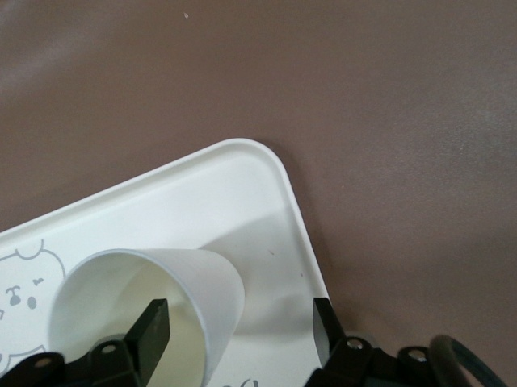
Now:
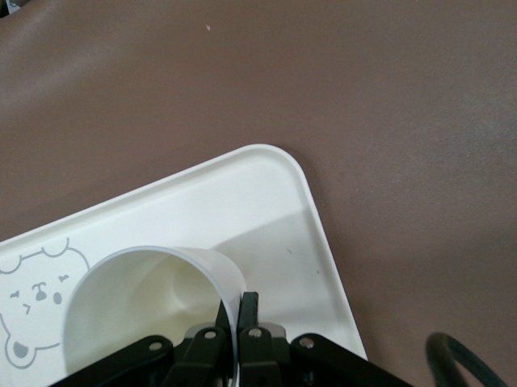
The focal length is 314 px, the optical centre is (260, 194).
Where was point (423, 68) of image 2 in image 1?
[413, 54]
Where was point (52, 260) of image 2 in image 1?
[26, 262]
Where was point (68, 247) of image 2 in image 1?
[42, 248]
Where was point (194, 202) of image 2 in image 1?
[171, 201]
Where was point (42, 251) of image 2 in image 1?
[16, 253]
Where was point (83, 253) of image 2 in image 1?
[58, 255]
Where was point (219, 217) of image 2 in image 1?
[197, 216]
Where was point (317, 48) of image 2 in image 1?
[300, 35]
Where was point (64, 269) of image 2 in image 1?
[38, 272]
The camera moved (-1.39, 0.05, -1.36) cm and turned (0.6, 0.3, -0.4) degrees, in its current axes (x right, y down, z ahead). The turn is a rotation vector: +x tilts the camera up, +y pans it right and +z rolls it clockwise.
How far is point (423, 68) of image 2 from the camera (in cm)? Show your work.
In image 1: (413, 54)
Lens distortion: small
Without the rotation = (413, 54) rotated by (-0.6, -0.3, 0.4) degrees = (411, 59)
Shift in x = 411 - 423 = -12 px
Pixels from centre = 411 - 260 = 151 px
Depth = (focal length × move right - pixels from centre × move ahead) / shift = (314 × (-1.39) - 151 × (-1.36)) / (-12) = (-436.46 - (-205.36)) / (-12) = -231.1 / (-12) = 19.3 cm
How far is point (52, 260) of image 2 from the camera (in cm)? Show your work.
In image 1: (26, 262)
Lens distortion: small
Without the rotation = (26, 262) rotated by (-0.6, -0.3, 0.4) degrees = (22, 264)
Shift in x = 22 - 52 = -30 px
Pixels from centre = 22 - 260 = -238 px
Depth = (focal length × move right - pixels from centre × move ahead) / shift = (314 × (-1.39) - (-238) × (-1.36)) / (-30) = (-436.46 - 323.68) / (-30) = -760.14 / (-30) = 25.3 cm
